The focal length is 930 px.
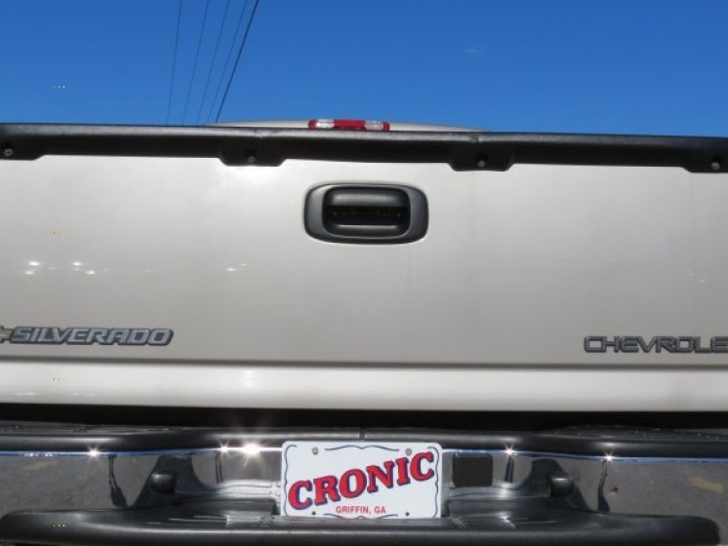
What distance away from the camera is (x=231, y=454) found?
2.29 metres

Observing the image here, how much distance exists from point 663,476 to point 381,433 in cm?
68

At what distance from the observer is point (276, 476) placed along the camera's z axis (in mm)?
2288

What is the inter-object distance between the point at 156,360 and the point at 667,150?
4.68 feet

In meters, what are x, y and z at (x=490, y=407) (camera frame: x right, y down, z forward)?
(0.32, 0.34, 2.39)

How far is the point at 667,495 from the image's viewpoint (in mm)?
2240

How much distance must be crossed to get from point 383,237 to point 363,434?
1.65 feet

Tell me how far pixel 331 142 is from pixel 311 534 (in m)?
0.97

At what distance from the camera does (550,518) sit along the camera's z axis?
2.23m

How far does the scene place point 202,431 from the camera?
2288mm

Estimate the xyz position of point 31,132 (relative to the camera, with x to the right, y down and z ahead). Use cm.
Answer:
(-84, -36, 235)

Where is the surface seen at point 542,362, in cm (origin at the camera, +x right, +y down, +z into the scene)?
(46, 23, 241)

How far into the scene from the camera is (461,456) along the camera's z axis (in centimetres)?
229

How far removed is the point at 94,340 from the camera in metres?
2.34

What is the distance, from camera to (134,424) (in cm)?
243

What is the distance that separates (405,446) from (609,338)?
0.60 metres

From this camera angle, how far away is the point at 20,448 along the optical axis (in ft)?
7.17

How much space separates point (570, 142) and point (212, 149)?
3.06 ft
